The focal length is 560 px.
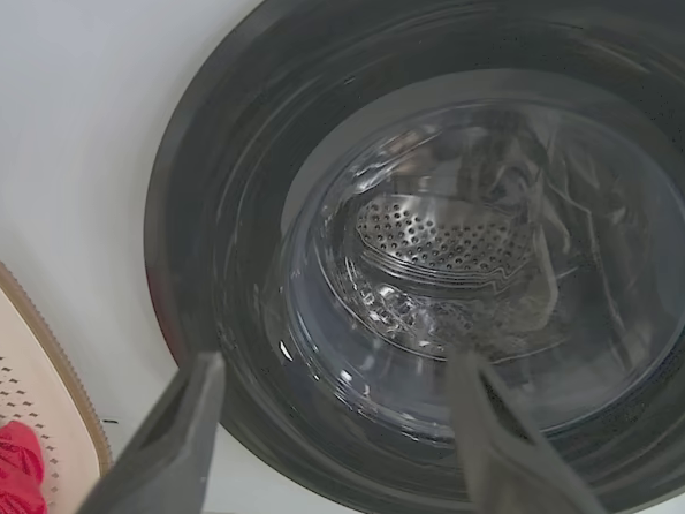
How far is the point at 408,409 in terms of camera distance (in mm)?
551

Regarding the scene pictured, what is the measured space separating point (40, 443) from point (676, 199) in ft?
1.896

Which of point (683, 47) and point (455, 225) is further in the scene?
point (455, 225)

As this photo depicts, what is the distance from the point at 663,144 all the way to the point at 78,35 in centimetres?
41.8

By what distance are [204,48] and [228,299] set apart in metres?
0.190

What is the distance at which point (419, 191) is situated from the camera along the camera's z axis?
46.6 centimetres

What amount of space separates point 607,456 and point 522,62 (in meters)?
0.334

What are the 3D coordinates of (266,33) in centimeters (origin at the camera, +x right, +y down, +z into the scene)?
(-4.9, -14.1, 38.2)

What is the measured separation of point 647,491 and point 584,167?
292 millimetres

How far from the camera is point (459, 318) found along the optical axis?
0.523 metres

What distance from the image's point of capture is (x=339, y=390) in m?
0.540

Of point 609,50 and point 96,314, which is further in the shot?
point 96,314

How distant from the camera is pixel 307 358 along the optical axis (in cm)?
52.8

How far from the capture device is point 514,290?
0.496m

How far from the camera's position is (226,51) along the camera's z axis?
0.391 meters

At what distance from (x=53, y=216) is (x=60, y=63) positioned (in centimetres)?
13.7

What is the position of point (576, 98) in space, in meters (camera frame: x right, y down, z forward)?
(0.148, -0.100, 0.375)

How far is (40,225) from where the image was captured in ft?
1.737

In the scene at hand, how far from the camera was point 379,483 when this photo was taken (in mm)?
546

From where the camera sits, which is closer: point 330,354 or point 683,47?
point 683,47

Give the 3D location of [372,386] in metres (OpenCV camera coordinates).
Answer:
(0.028, 0.128, 0.551)
